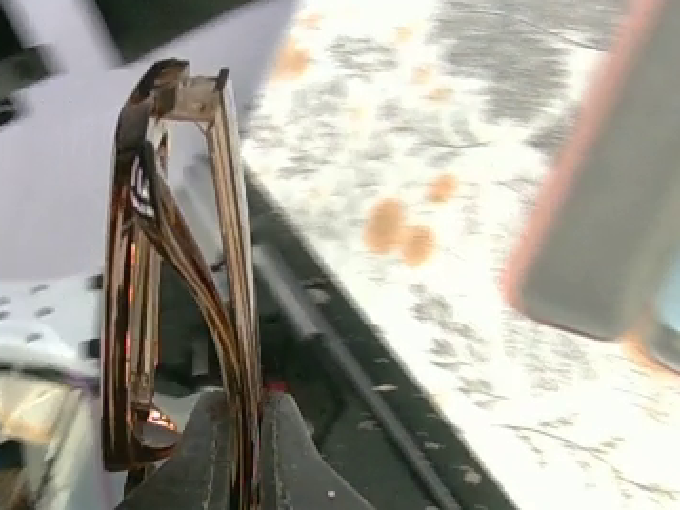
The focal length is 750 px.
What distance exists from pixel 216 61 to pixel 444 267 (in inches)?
16.50

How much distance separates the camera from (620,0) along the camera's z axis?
16.12 inches

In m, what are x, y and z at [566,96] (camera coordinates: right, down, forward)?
(0.119, -0.084, 0.422)

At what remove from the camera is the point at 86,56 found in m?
0.712

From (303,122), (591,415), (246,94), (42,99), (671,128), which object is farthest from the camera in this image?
(246,94)

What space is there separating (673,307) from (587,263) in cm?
4.6

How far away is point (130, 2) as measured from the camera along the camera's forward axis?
0.638 feet

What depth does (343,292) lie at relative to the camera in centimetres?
54.8

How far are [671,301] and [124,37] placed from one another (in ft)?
0.810

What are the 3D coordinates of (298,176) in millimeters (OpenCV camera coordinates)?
(-36, -65, 625)

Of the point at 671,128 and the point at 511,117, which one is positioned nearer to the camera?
the point at 671,128

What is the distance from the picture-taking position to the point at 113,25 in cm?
20.2

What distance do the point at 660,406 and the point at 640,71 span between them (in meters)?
0.143

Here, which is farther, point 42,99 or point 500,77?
point 42,99

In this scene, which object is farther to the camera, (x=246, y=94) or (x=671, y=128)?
(x=246, y=94)

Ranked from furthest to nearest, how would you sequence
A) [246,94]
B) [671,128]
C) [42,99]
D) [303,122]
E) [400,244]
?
1. [246,94]
2. [42,99]
3. [303,122]
4. [400,244]
5. [671,128]

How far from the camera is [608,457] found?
34.8 centimetres

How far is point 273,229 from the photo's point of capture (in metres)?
0.646

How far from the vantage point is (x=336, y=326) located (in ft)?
1.804

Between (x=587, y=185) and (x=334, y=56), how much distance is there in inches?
14.32

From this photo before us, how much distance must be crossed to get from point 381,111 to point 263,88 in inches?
7.84

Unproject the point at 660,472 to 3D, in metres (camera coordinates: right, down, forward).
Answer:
(0.136, 0.094, 0.329)

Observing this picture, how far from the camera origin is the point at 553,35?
0.440 m
